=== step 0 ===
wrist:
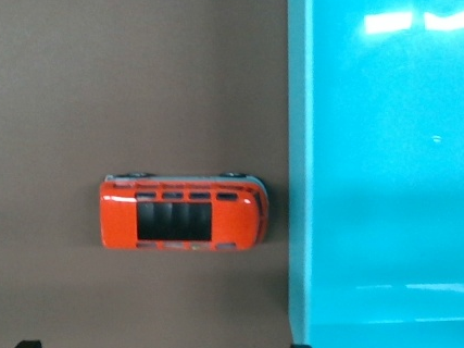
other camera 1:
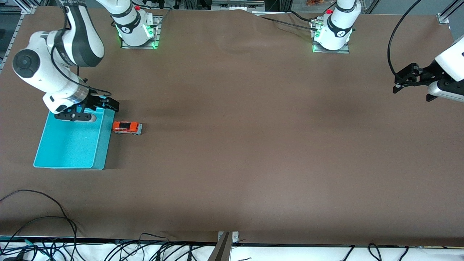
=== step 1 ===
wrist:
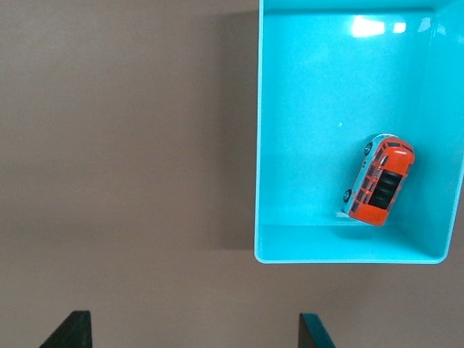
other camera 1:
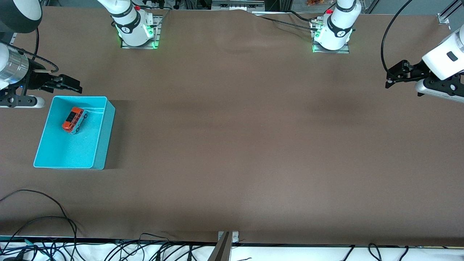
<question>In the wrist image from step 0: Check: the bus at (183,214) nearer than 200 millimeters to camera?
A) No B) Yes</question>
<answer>A) No</answer>
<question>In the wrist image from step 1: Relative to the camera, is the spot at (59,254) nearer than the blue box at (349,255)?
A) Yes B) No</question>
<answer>B) No</answer>
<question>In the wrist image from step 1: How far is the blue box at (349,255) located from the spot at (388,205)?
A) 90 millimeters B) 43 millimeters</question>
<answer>A) 90 millimeters</answer>
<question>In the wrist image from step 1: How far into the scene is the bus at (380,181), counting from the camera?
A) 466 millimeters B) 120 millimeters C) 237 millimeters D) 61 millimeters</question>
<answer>A) 466 millimeters</answer>
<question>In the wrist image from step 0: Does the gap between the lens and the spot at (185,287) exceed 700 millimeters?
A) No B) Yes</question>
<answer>A) No</answer>
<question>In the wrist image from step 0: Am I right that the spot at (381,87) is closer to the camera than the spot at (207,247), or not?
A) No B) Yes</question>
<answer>A) No</answer>
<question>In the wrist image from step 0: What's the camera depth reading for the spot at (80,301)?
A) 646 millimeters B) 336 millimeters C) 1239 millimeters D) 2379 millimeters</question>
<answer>B) 336 millimeters</answer>
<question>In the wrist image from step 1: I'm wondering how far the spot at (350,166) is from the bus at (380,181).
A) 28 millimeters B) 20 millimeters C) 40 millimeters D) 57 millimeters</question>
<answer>D) 57 millimeters</answer>
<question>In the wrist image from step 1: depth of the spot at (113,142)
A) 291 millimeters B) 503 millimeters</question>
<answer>B) 503 millimeters</answer>
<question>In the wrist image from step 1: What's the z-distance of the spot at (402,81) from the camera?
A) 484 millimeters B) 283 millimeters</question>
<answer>A) 484 millimeters</answer>
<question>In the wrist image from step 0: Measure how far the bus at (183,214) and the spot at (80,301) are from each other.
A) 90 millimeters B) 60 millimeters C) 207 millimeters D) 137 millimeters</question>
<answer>D) 137 millimeters</answer>
